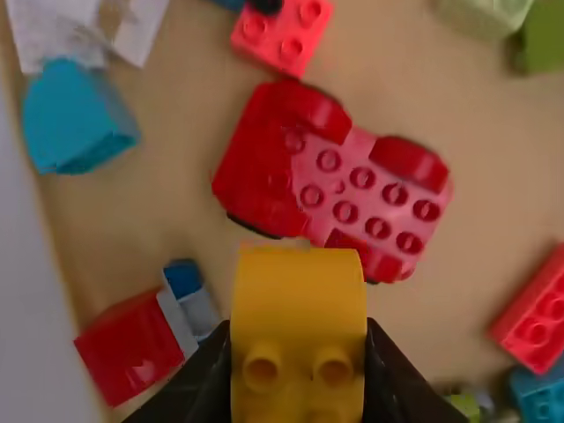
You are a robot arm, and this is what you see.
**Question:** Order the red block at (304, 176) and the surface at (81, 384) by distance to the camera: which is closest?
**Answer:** the red block at (304, 176)

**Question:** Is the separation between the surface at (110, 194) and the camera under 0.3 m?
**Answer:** yep

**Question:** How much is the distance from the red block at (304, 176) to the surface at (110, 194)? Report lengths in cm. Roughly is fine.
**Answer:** roughly 9 cm

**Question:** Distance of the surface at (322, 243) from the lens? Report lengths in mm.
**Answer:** roughly 141 mm

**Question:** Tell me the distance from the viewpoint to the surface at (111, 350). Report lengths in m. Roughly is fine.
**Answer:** roughly 0.14 m

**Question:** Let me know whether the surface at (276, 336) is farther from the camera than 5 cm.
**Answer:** yep

